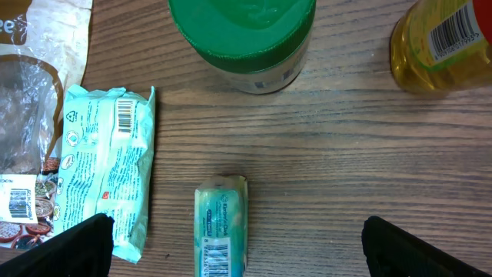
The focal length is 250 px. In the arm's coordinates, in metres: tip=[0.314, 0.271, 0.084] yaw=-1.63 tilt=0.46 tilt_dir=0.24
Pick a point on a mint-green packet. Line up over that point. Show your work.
Mint-green packet: pixel (221, 195)
Spot straight below the gripper: (262, 185)
Offset right in the picture ~ -0.019 m
Offset up in the picture ~ 0.003 m
Picture right, in the arm's axes = (cos(yaw), sin(yaw)) = (cos(-1.63), sin(-1.63)) = (-0.059, -0.998)
Picture up, in the arm's axes = (-sin(yaw), cos(yaw)) = (0.998, -0.059)
Move = offset right * picture right + offset up * picture up = -0.019 * (-0.059, -0.998) + 0.003 * (0.998, -0.059) = (0.004, 0.019) m
Target = tip + move = (0.314, 0.271) + (0.004, 0.019) = (0.318, 0.290) m
Distance to move = sqrt(0.004**2 + 0.019**2) = 0.019 m
Lined up before moving (within 0.02 m)? 0.019 < 0.02, so yes
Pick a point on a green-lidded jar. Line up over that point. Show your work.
Green-lidded jar: pixel (248, 35)
Spot straight below the gripper: (262, 185)
Offset right in the picture ~ 0.000 m
Offset up in the picture ~ 0.078 m
Picture right, in the arm's axes = (cos(yaw), sin(yaw)) = (cos(-1.63), sin(-1.63)) = (-0.059, -0.998)
Picture up, in the arm's axes = (-sin(yaw), cos(yaw)) = (0.998, -0.059)
Move = offset right * picture right + offset up * picture up = 0.000 * (-0.059, -0.998) + 0.078 * (0.998, -0.059) = (0.078, -0.005) m
Target = tip + move = (0.314, 0.271) + (0.078, -0.005) = (0.392, 0.266) m
Distance to move = sqrt(0.078**2 + (-0.005)**2) = 0.078 m
Lined up before moving (within 0.02 m)? 0.078 >= 0.02, so no
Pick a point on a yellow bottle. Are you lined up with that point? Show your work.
Yellow bottle: pixel (441, 38)
Spot straight below the gripper: (262, 185)
Offset right in the picture ~ 0.091 m
Offset up in the picture ~ 0.084 m
Picture right, in the arm's axes = (cos(yaw), sin(yaw)) = (cos(-1.63), sin(-1.63)) = (-0.059, -0.998)
Picture up, in the arm's axes = (-sin(yaw), cos(yaw)) = (0.998, -0.059)
Move = offset right * picture right + offset up * picture up = 0.091 * (-0.059, -0.998) + 0.084 * (0.998, -0.059) = (0.078, -0.096) m
Target = tip + move = (0.314, 0.271) + (0.078, -0.096) = (0.392, 0.175) m
Distance to move = sqrt(0.078**2 + (-0.096)**2) = 0.124 m
Lined up (within 0.02 m)? 0.124 >= 0.02, so no
